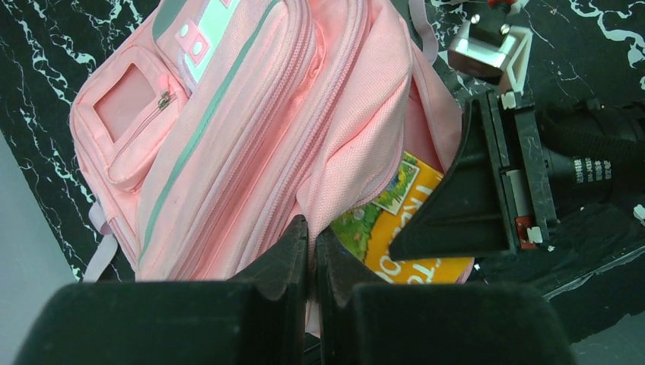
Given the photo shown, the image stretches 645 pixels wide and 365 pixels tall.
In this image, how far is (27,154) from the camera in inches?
18.82

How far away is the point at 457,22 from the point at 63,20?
533 mm

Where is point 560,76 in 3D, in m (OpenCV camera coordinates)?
(0.260, -0.116, 0.346)

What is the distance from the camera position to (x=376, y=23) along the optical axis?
135 millimetres

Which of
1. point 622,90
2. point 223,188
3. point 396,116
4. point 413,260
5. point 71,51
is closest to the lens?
point 396,116

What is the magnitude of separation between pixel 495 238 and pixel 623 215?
244 millimetres

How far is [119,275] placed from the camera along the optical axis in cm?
44.9

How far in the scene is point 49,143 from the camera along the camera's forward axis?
0.470m

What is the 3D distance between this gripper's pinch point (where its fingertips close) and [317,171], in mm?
32

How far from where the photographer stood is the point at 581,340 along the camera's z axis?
34.2 centimetres

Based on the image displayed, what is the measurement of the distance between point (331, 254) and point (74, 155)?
50.7 cm

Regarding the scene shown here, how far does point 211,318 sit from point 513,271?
406mm

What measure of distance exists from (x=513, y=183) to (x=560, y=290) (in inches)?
9.32

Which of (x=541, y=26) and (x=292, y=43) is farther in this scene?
(x=541, y=26)

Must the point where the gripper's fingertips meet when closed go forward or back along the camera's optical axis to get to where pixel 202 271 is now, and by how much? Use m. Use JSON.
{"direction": "forward", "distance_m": 0.023}

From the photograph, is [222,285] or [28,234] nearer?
[222,285]

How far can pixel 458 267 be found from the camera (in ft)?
0.759

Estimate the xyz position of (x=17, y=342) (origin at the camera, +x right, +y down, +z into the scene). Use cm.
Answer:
(-36.1, 19.0, 39.3)

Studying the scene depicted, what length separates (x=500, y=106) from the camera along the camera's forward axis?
0.197m

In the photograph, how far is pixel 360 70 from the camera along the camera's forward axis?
13.3 cm

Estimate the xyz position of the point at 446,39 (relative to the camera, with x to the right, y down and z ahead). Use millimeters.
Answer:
(146, -165, 368)

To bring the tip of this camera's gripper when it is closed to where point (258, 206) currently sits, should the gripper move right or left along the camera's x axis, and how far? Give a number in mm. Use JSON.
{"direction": "left", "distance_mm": 24}

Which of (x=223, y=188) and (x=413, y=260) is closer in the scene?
(x=223, y=188)

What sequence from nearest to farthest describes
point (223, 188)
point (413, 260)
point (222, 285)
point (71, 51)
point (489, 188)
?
point (222, 285) → point (223, 188) → point (489, 188) → point (413, 260) → point (71, 51)

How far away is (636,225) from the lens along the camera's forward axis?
1.098 ft

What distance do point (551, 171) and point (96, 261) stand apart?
52.9cm

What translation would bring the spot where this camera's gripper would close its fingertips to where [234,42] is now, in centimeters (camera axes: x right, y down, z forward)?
(-3.8, -8.9, 1.3)
